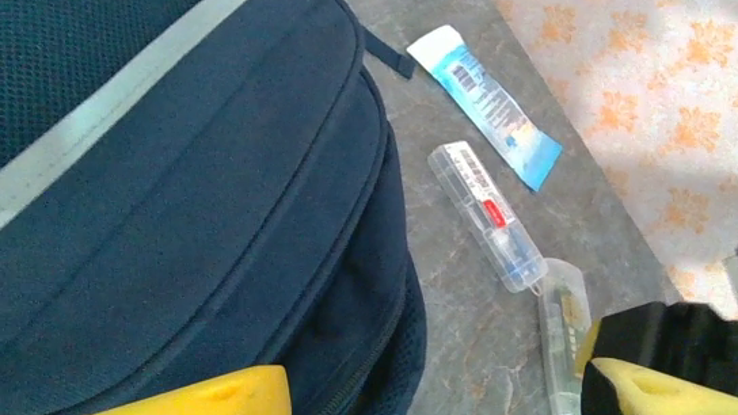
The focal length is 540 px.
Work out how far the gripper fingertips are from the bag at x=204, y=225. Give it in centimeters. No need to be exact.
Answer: The gap is 10 cm.
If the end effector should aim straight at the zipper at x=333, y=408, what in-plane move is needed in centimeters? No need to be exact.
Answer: That's 4 cm to the left and 9 cm down.
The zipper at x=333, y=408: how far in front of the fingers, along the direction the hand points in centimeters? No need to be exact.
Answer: It's 8 cm.
